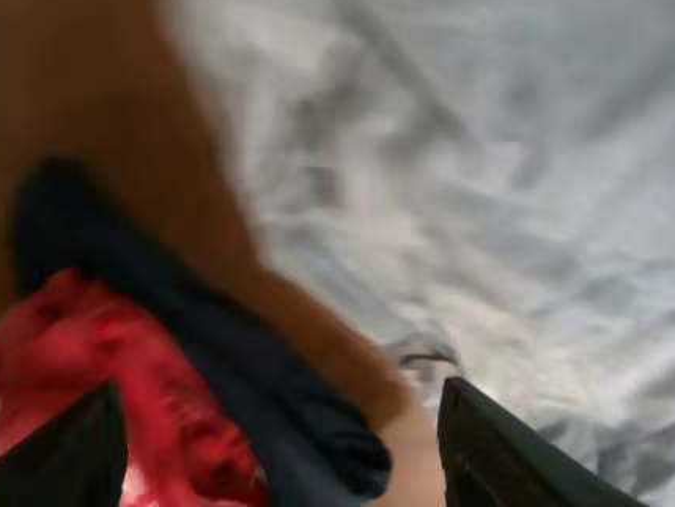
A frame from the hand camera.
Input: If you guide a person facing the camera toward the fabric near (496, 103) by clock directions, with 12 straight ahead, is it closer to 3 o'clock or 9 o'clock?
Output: 9 o'clock.
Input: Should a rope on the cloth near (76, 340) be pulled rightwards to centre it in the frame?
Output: Yes.
